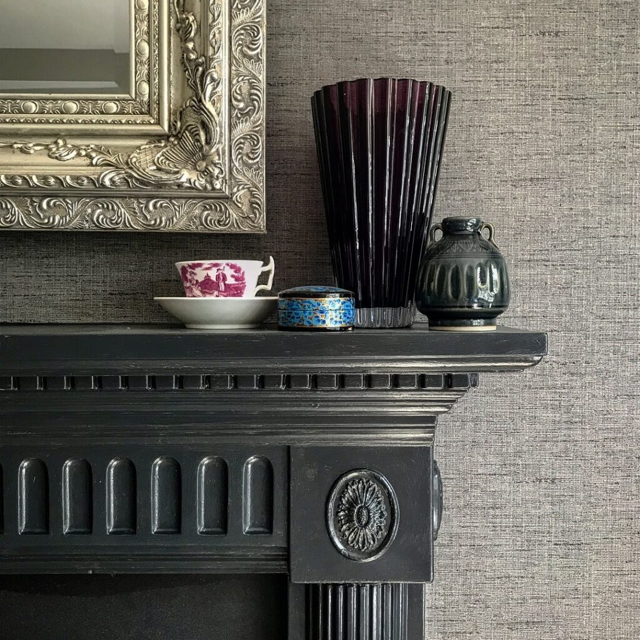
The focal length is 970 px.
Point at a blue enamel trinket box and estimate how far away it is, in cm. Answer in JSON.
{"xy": [315, 309], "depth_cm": 104.7}
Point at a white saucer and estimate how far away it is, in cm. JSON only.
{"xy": [220, 312], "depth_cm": 109.1}
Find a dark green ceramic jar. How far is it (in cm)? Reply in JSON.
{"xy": [462, 277], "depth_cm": 105.2}
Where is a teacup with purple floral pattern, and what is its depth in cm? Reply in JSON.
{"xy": [224, 277], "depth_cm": 111.8}
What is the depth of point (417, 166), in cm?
113.0
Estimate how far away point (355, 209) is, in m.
1.126
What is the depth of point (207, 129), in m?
1.205
